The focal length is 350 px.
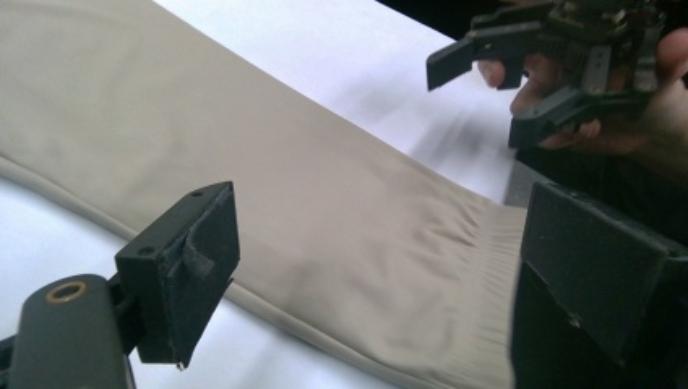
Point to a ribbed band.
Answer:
(477, 268)

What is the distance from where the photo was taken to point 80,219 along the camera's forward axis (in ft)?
0.525

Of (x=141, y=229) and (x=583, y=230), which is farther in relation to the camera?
(x=141, y=229)

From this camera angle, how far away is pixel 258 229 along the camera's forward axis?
0.607ft

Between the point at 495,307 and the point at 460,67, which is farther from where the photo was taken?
the point at 460,67

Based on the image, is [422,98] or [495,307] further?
[422,98]

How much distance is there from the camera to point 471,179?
0.276 meters

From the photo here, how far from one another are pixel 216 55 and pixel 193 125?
3.70 inches

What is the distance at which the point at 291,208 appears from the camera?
20.1 centimetres

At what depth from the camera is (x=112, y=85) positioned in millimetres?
225

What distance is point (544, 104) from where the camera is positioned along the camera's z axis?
0.189 metres

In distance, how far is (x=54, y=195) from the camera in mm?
163

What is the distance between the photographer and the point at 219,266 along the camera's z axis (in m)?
0.088

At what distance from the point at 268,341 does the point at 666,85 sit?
0.935 feet

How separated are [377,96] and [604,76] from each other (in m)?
0.171

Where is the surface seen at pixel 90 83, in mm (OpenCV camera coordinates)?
(-159, -70, 220)

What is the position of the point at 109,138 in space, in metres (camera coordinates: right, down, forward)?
(-0.130, -0.031, 0.195)

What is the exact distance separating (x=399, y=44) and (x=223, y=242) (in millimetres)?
389
